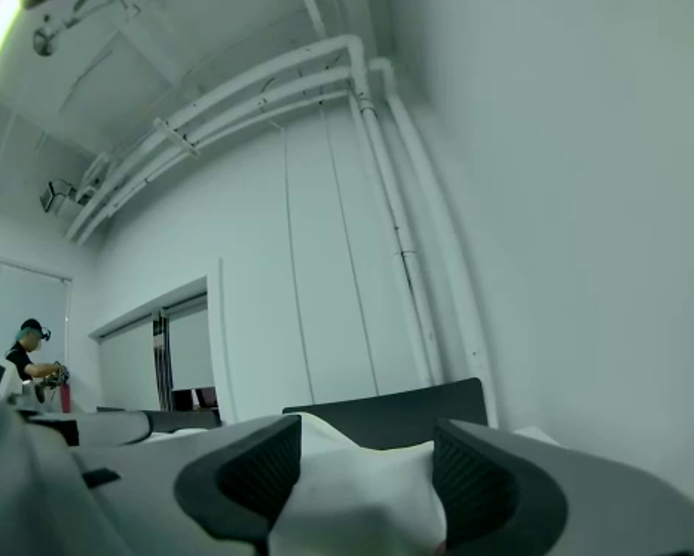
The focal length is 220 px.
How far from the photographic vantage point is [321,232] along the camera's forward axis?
115.6 centimetres

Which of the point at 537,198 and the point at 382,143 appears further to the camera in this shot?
the point at 382,143

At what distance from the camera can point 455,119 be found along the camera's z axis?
3.280 ft

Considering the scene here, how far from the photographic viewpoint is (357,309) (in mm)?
998

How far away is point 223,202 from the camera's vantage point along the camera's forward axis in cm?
143.6

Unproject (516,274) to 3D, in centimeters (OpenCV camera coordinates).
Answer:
(69.3, -3.4, 78.3)

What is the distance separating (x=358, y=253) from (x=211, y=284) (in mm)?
879

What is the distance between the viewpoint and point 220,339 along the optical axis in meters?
1.128

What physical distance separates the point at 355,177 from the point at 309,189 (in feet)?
0.869

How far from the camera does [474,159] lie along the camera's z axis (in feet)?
3.060

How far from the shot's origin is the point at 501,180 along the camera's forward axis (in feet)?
2.483

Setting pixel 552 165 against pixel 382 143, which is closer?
pixel 552 165

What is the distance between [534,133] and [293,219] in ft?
3.669

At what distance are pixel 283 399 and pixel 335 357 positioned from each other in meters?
0.341

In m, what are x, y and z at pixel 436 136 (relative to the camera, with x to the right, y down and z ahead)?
(0.489, -0.835, 1.154)

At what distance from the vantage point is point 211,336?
1148 millimetres

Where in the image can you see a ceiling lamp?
(6, 20)

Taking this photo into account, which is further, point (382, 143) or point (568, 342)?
point (382, 143)
